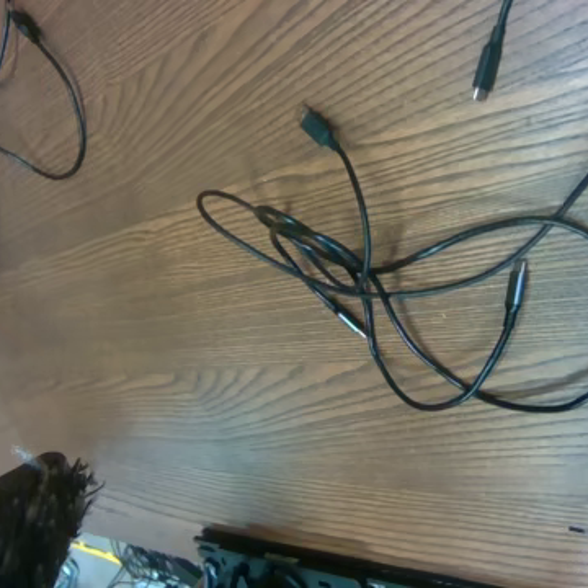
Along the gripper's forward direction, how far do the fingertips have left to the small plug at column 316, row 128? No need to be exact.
31cm

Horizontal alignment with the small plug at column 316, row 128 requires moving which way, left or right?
left

